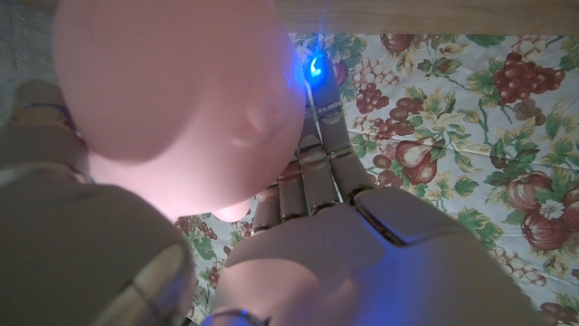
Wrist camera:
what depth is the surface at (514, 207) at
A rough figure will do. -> 363 millimetres
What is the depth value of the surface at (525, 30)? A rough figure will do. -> 334 millimetres
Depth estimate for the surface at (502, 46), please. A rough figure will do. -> 358 millimetres
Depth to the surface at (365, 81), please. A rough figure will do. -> 429 millimetres
